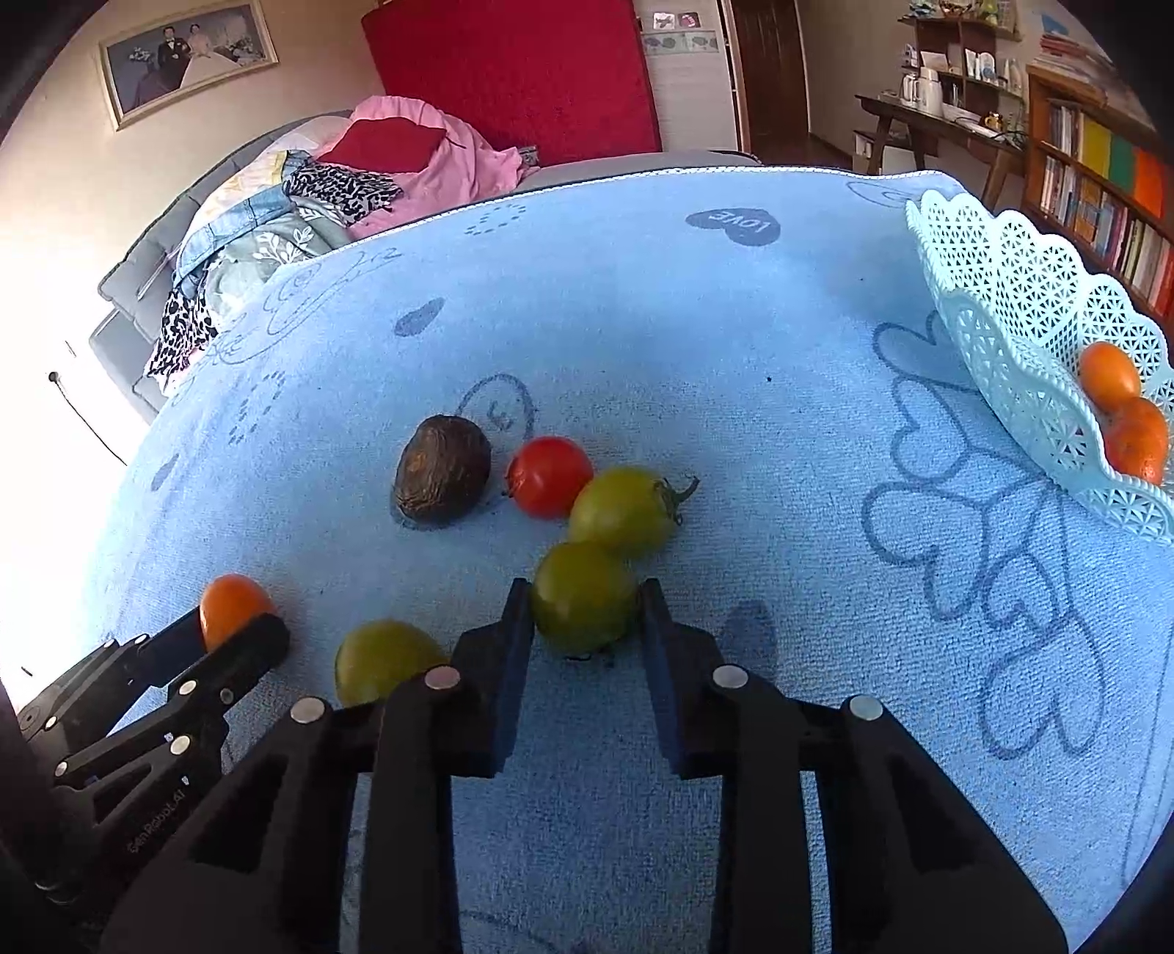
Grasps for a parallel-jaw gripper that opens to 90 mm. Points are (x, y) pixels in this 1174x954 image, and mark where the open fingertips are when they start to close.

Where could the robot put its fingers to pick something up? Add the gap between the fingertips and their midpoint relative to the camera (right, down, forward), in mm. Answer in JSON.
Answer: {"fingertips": [[388, 539], [517, 437]], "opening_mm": 62, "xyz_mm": [-48, 2, 162]}

